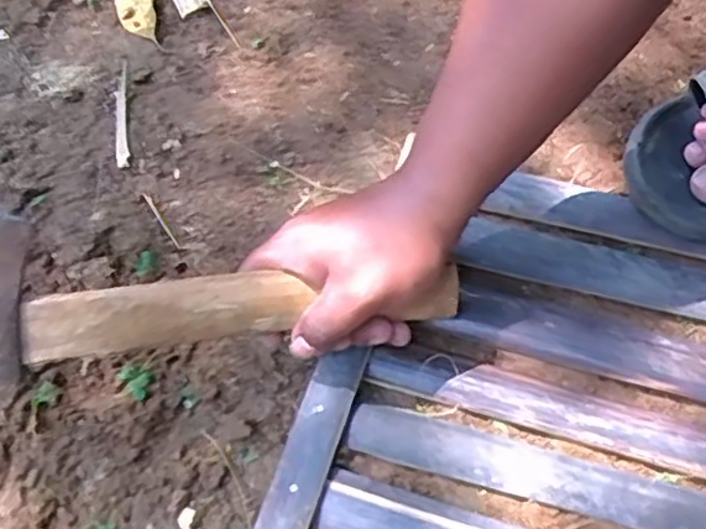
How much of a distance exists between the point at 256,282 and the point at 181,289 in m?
0.040

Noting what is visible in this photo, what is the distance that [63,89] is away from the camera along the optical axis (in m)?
0.618

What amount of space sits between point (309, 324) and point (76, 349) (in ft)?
0.396

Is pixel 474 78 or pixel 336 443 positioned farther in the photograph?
pixel 336 443

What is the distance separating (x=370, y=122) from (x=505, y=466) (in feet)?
0.889

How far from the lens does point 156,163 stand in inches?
22.82

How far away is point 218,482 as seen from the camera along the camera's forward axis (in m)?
0.461

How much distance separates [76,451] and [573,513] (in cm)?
29.8

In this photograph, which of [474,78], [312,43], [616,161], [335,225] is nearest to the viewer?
[474,78]

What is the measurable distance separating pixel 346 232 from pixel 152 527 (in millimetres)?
205

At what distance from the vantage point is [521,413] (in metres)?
0.445

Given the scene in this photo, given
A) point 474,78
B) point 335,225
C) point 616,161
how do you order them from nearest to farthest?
point 474,78
point 335,225
point 616,161

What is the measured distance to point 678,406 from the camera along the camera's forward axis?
444mm

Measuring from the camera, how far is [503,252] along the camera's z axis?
49.1 centimetres

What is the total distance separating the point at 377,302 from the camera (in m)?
0.407

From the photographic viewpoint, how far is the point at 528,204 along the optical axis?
0.508 meters

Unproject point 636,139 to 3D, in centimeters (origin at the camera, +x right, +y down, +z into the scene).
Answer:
(19.0, -8.4, 49.6)

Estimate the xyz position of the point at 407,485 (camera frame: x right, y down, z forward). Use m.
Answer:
(0.032, 0.127, 0.445)

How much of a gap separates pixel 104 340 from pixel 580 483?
0.270 m

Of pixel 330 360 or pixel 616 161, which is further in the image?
pixel 616 161

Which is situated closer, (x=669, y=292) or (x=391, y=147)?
(x=669, y=292)

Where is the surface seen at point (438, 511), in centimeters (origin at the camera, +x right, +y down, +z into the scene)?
(4.8, 13.6, 42.5)

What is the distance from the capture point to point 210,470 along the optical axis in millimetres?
463
